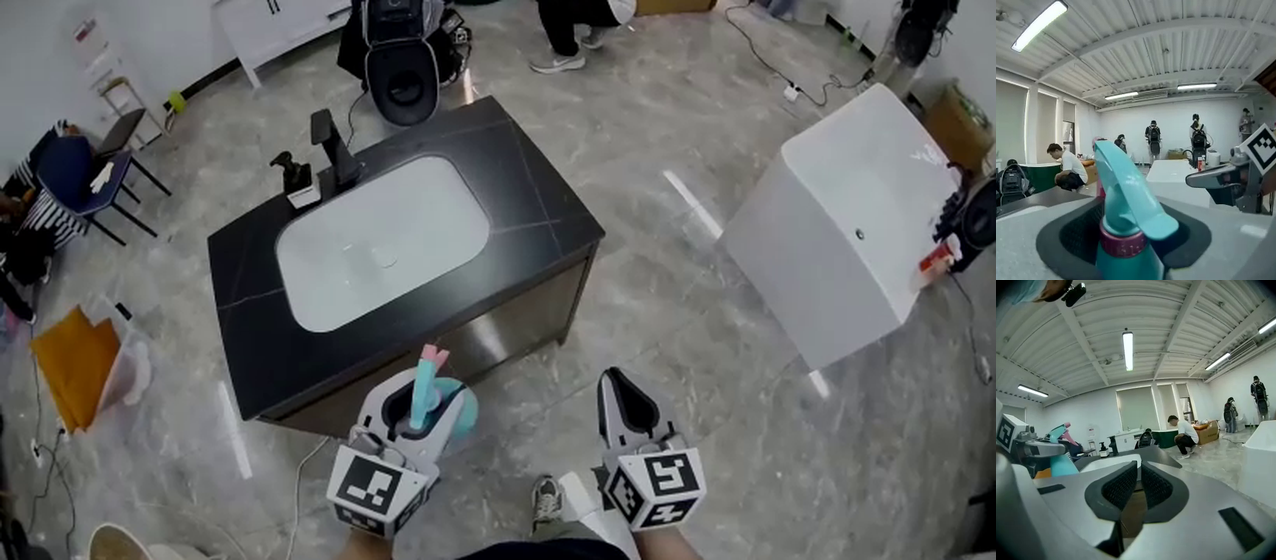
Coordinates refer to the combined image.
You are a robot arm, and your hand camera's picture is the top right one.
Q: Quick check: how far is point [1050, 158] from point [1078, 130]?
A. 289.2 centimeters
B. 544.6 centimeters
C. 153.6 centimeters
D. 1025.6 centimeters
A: C
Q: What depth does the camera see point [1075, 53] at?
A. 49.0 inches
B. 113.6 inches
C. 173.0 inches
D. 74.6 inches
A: D
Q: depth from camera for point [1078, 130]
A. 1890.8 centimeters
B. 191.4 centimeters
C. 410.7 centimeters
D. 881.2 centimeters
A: C
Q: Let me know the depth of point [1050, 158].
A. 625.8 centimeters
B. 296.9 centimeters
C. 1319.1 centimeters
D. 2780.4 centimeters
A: B
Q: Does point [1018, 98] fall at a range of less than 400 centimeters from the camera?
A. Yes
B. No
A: A
